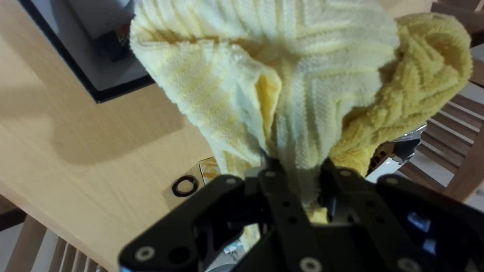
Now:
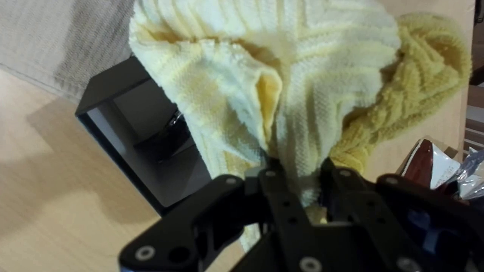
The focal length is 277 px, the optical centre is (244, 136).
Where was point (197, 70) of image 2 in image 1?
moved
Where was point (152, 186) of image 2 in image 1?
[84, 65]
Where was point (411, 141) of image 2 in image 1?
hidden
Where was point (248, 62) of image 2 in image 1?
moved
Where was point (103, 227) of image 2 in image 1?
[46, 113]
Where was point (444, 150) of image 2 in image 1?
hidden
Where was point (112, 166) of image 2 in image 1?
[53, 50]
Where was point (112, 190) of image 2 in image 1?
[54, 76]
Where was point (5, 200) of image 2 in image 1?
out of view
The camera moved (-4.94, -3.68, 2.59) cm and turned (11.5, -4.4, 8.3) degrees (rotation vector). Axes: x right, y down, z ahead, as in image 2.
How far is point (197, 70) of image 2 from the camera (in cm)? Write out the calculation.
Same point in image 1: it moved, so can't triangulate
Estimated depth ≈ 13.4 cm
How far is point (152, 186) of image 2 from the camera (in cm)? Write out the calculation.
Same point in image 1: (84, 65)
Lens distortion: small
Without the rotation = (84, 65) rotated by (-11.5, 4.4, -8.3) degrees = (110, 144)
Shift in x = 110 − 152 = -42 px
Pixels from centre = 110 − 244 = -134 px
Depth = (focal length × move right − pixels from centre × move ahead) / shift = (277 × (-4.94) − (-134) × 2.59) / (-42) = (-1368.38 − (-347.06)) / (-42) = -1021.32 / (-42) = 24.3 cm
